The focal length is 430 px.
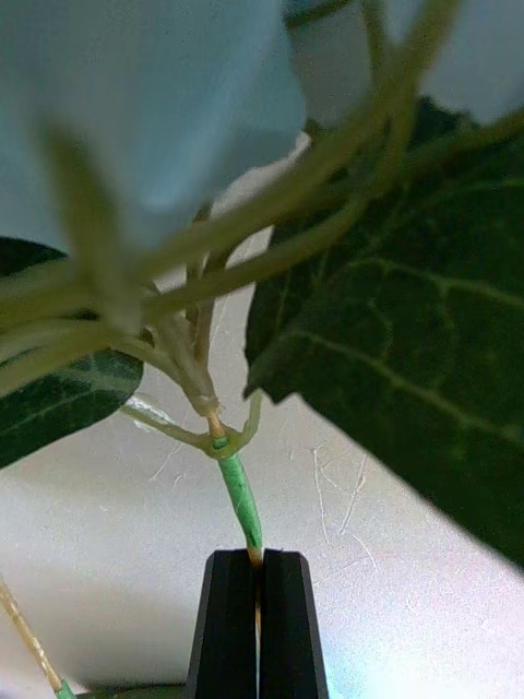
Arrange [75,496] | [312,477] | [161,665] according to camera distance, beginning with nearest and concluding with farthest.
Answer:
[312,477] < [75,496] < [161,665]

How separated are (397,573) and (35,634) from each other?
0.189 metres

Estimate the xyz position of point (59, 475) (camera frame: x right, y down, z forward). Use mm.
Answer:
(-60, 38, 127)

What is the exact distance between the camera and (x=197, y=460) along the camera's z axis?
111 millimetres

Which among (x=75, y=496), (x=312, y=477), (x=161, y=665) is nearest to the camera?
(x=312, y=477)

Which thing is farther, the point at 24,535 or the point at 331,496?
the point at 24,535

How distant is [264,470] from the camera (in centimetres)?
10.8

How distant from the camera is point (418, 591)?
0.124 meters

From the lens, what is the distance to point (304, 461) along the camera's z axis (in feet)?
0.339

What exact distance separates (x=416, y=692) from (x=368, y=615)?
57 mm

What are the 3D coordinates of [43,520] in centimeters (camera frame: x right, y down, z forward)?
(-7.4, 5.8, 14.4)

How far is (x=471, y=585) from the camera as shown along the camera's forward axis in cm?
11.8

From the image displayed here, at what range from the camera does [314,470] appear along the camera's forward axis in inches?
4.10

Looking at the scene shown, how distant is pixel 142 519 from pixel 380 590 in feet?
0.247

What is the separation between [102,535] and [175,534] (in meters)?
0.028

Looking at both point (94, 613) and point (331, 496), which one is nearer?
point (331, 496)

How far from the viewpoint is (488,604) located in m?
0.121

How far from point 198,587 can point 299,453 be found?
8.1 cm

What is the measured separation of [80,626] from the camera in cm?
19.1

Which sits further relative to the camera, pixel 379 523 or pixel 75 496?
pixel 75 496

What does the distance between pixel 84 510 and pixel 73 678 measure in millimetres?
171

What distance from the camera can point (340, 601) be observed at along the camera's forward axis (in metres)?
0.136

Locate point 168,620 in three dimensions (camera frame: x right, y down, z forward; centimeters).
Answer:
(-3.6, 10.8, 16.9)
